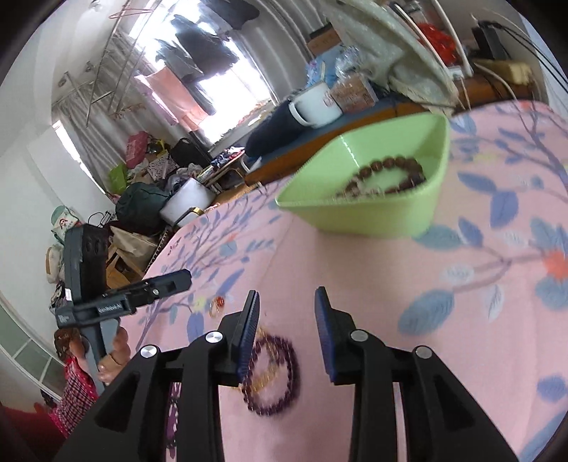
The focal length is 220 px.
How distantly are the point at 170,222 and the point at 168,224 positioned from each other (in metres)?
0.079

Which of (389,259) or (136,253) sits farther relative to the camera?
(136,253)

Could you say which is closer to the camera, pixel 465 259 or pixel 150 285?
pixel 465 259

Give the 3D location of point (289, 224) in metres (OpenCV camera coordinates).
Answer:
(0.004, -0.025, 0.291)

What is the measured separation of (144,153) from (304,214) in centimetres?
261.9

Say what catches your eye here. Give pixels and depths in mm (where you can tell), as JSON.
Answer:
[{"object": "brown bead bracelet", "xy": [383, 174]}, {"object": "green bowl", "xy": [373, 217], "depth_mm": 152}, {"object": "white mug", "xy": [316, 107], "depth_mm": 369}, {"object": "red stone", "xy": [217, 304], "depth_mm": 259}, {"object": "purple bead bracelet", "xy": [273, 377]}]

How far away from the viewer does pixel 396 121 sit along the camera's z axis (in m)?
0.213

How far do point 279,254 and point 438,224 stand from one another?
0.174m

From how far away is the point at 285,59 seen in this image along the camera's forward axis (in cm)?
110.1

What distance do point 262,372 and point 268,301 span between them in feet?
0.240

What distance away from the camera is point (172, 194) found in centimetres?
170.4

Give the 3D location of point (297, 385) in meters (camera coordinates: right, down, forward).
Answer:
(0.008, 0.099, 0.128)

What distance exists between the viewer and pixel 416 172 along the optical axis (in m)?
0.182

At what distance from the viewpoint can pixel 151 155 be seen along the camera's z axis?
2.043 meters

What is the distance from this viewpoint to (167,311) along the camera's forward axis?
0.335 m

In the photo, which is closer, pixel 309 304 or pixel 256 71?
pixel 309 304

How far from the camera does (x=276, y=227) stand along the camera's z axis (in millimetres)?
306

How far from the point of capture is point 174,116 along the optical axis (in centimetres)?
143.3
